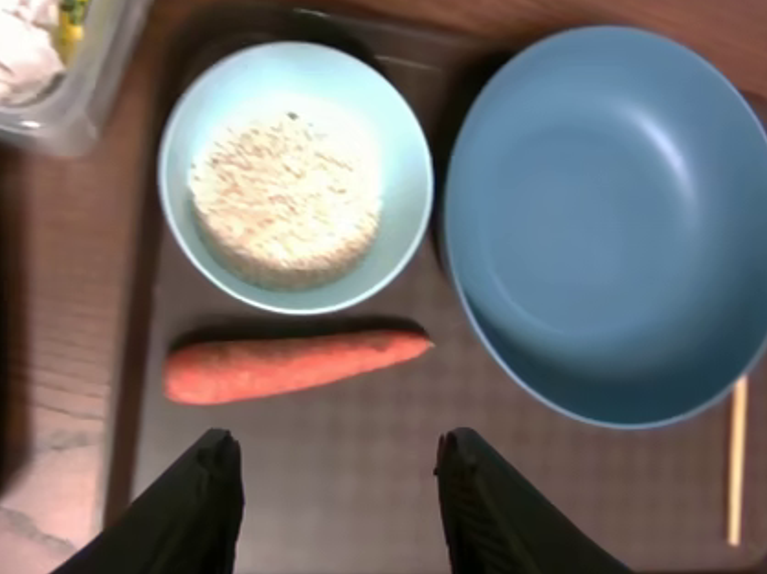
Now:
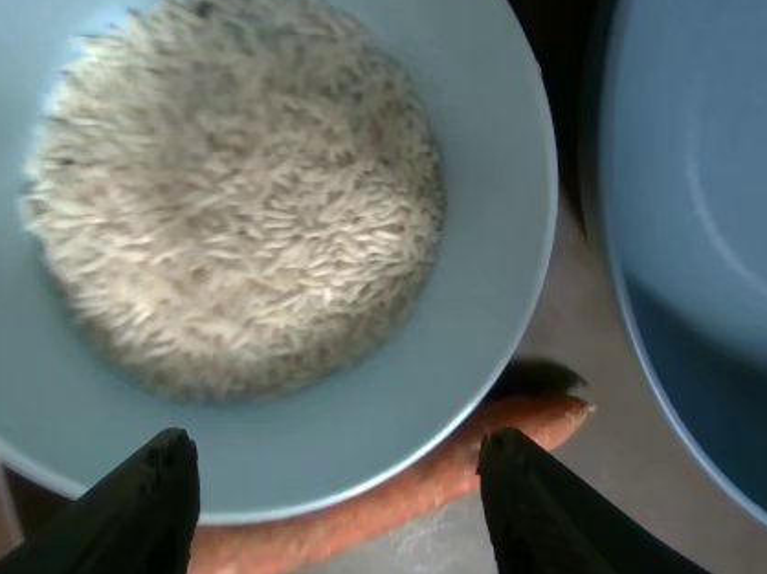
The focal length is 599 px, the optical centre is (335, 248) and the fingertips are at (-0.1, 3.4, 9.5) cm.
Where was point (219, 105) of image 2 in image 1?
[293, 155]
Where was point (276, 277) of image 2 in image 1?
[302, 232]
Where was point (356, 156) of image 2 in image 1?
[346, 191]
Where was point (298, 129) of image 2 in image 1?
[324, 173]
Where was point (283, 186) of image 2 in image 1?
[313, 194]
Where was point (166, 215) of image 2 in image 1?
[259, 192]
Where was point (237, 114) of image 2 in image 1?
[300, 160]
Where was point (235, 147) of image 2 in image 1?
[295, 173]
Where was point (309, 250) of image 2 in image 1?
[319, 224]
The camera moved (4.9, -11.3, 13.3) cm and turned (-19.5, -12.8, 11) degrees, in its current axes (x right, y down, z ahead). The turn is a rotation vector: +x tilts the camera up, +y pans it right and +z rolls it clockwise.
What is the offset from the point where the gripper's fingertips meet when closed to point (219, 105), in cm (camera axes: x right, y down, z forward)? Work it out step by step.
In image 1: (293, 155)
Lens distortion: small
Corrected for the turn = (293, 155) rotated by (19.5, 12.8, -11) degrees = (390, -78)
Disparity in y = -78 - 105 = -183 px
Pixels from centre = -78 - 248 = -326 px
Depth = (focal length × move down - pixels from centre × move ahead) / disparity = (599 × (-11.3) - (-326) × 13.3) / (-183) = (-6768.7 - (-4335.8)) / (-183) = -2432.9 / (-183) = 13.3 cm
Right of the camera = (x - centre x) × depth / focal length = (219 - 335) × 13.3 / 599 = -2.6 cm
Down from the camera = (y - centre y) × depth / focal length = (105 - 248) × 13.3 / 599 = -3.2 cm
From the fingertips = (right, down, depth) - fingertips = (-2.6, -3.2, 13.3) - (-0.1, 3.4, 9.5) = (-2.5, -6.6, 3.8) cm
Is that point where the fingertips would close? no
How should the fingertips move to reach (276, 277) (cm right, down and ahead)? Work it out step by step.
In image 1: (302, 232)
Lens distortion: small
Corrected for the turn = (302, 232) rotated by (19.5, 12.8, -11) degrees = (416, 10)
Disparity in y = 10 - 277 = -267 px
Pixels from centre = 10 - 248 = -238 px
Depth = (focal length × move down - pixels from centre × move ahead) / disparity = (599 × (-11.3) - (-238) × 13.3) / (-267) = (-6768.7 - (-3165.4)) / (-267) = -3603.3 / (-267) = 13.5 cm
Right of the camera = (x - centre x) × depth / focal length = (276 - 335) × 13.5 / 599 = -1.3 cm
Down from the camera = (y - centre y) × depth / focal length = (277 - 248) × 13.5 / 599 = 0.7 cm
From the fingertips = (right, down, depth) - fingertips = (-1.3, 0.7, 13.5) - (-0.1, 3.4, 9.5) = (-1.2, -2.7, 4.0) cm
Is that point where the fingertips would close? no
